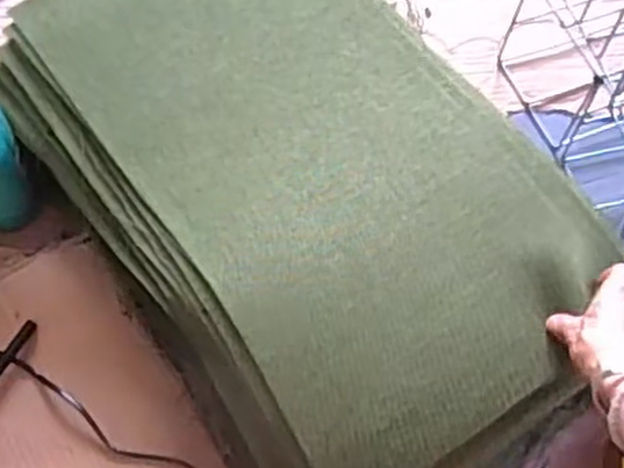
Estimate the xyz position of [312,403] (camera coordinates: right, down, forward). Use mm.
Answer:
(0, 128, 621)

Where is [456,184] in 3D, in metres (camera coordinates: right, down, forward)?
(0.125, -0.044, 0.713)

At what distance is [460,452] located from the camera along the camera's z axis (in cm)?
63.6

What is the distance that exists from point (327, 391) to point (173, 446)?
17.3 cm

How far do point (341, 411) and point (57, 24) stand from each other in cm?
45.9

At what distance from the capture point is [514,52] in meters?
0.945

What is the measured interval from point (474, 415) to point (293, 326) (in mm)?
155

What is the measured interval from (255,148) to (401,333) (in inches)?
8.36

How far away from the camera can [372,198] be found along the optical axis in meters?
0.697

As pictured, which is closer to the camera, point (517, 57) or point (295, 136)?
point (295, 136)

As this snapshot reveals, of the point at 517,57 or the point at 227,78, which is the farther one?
the point at 517,57

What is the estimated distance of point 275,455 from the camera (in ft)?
2.059

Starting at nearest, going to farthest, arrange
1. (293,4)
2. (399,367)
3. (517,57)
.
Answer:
(399,367), (293,4), (517,57)

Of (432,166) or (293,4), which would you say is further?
(293,4)

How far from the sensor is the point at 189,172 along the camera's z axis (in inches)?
27.98

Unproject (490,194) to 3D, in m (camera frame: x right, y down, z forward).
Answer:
(0.154, -0.034, 0.706)

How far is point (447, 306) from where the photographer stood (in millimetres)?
655

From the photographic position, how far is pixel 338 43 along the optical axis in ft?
2.575

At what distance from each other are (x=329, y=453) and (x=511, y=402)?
14.9 cm

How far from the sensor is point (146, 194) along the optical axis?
698 millimetres

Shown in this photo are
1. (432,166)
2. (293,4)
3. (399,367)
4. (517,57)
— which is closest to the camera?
(399,367)

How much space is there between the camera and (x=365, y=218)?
0.685m

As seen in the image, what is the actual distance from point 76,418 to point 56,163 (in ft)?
0.761
